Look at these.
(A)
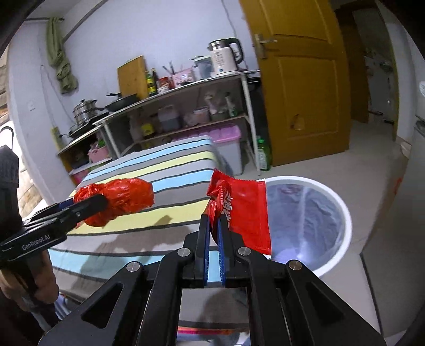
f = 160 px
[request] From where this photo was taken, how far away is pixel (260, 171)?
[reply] Roughly 1.161 metres
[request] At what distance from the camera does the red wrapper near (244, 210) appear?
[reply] Roughly 0.140 metres
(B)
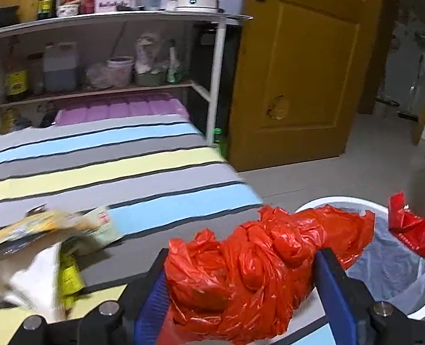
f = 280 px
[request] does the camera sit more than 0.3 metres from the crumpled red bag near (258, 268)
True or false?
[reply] False
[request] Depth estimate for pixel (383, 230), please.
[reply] Roughly 0.396 metres
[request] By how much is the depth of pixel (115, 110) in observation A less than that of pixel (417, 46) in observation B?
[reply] 1.457 metres
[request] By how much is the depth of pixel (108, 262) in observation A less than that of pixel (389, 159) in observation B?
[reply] 1.486 metres
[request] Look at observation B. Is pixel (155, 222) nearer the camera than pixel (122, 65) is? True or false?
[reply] True
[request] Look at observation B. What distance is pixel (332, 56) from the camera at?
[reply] Roughly 1.193 metres
